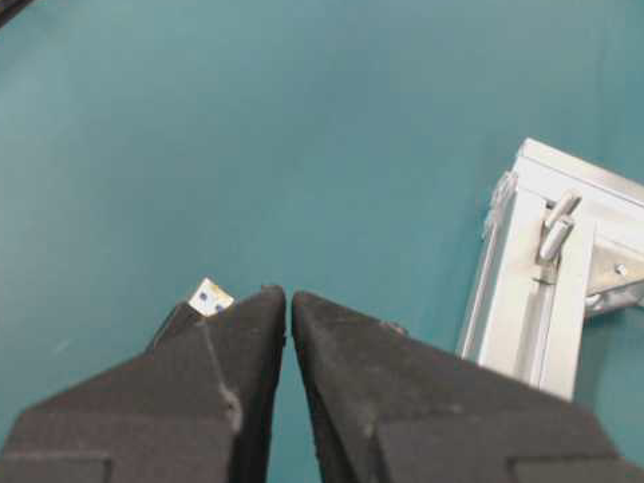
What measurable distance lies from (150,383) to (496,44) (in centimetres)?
34.3

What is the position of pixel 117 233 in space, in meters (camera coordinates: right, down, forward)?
(-0.065, -0.003, 0.274)

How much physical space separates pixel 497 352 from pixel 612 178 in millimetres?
98

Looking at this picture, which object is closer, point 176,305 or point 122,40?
point 176,305

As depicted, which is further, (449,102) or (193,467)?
(449,102)

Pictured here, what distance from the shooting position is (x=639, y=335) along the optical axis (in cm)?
30.5

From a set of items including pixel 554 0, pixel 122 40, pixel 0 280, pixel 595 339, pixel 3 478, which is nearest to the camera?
pixel 3 478

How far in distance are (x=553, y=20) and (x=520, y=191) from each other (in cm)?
16.4

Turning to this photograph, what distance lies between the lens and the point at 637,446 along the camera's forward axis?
273 millimetres

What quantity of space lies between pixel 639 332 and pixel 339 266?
10.8cm

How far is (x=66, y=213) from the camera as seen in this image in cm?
27.4

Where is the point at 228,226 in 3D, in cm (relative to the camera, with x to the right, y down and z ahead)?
(-3.1, -0.5, 28.8)

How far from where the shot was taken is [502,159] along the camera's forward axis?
0.348 metres

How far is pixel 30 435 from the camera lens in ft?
0.246

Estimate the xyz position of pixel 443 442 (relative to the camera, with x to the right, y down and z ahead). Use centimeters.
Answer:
(1.1, 1.8, 7.7)

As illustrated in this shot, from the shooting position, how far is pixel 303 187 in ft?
1.014

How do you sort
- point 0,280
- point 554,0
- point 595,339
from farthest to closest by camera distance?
point 554,0
point 595,339
point 0,280

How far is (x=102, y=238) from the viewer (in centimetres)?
27.1

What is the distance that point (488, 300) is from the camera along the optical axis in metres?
0.269

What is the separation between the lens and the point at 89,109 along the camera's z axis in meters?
0.307

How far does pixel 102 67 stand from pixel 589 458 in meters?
0.282

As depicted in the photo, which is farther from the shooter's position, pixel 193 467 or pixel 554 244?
pixel 554 244

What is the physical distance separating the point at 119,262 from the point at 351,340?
169mm
